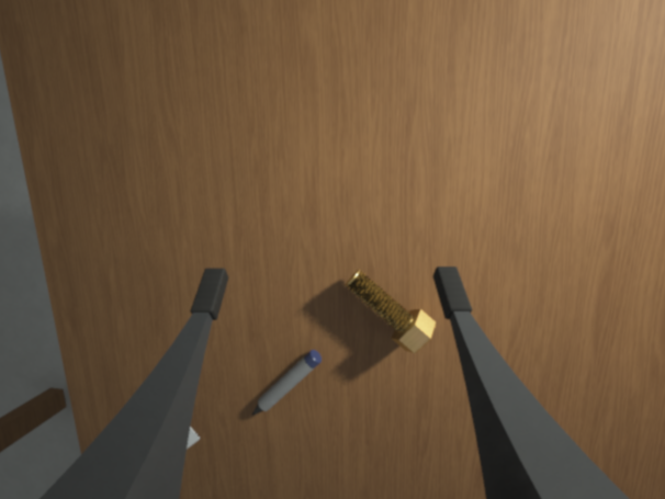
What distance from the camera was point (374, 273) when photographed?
0.884ft

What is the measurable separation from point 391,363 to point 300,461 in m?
0.15

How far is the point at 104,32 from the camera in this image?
0.27 metres

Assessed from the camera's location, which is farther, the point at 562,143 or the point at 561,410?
the point at 561,410

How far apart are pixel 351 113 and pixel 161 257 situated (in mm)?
226

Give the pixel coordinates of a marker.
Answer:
(288, 382)

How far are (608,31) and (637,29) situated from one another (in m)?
0.02

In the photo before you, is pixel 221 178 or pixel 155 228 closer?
pixel 221 178

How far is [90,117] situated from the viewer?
0.28 meters

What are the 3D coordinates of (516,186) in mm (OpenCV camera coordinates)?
(141, -48, 239)

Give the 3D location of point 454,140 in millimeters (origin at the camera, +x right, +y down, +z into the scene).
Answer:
(95, -85, 239)

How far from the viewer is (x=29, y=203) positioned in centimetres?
118.8

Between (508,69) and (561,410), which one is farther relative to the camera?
(561,410)

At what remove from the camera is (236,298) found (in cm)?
29.6

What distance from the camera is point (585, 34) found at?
214 millimetres

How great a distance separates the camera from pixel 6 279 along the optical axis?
4.198 feet

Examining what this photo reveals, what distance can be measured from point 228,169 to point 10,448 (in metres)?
2.18

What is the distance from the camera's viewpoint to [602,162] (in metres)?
0.23

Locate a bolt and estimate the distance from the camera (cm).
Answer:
(403,322), 25.0 cm
